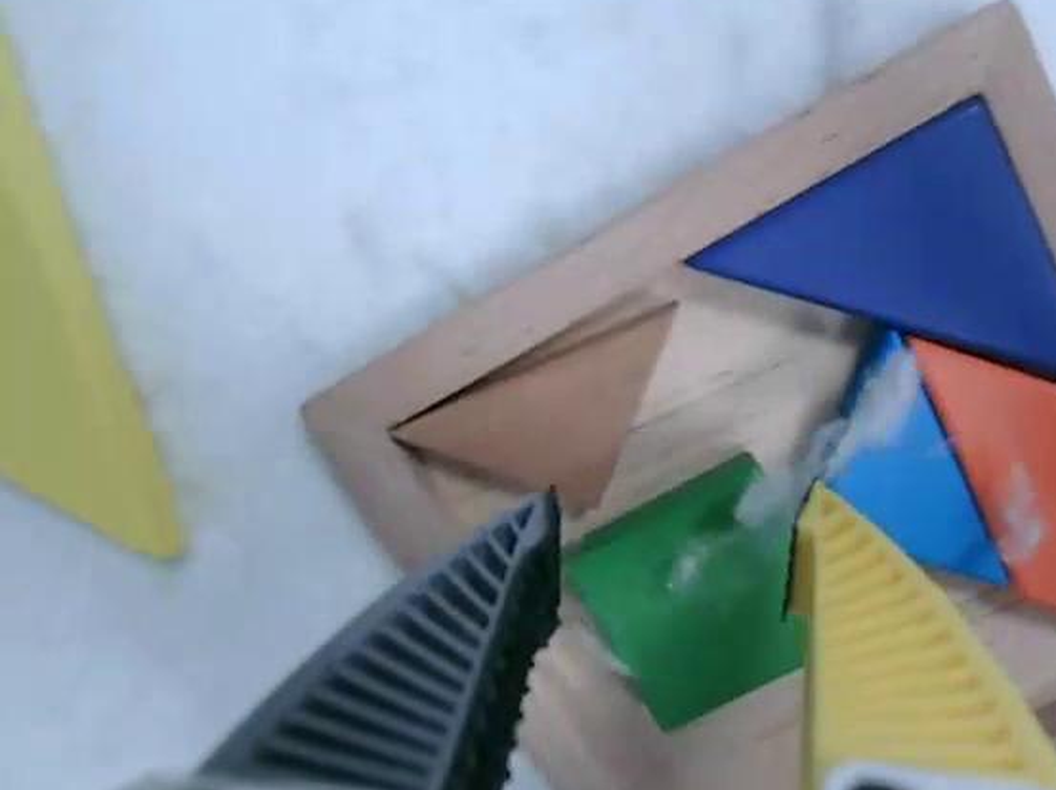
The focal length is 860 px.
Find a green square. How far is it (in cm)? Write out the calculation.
Location: (678, 602)
Edges: (651, 501), (748, 691)
Size in the image = sqrt((748 - 651)**2 + (691 - 501)**2) = 213 px
Actual size ~ 3.5 cm
Distance from the camera = focal length * actual size / size in the image = 860 * 3.5 / 213 = 14.1 cm
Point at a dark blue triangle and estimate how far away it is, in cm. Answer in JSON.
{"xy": [917, 237], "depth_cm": 12.7}
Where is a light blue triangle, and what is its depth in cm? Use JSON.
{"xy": [908, 474], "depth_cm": 13.5}
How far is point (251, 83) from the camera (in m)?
0.131
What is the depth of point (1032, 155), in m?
0.125
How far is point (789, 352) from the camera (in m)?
0.138
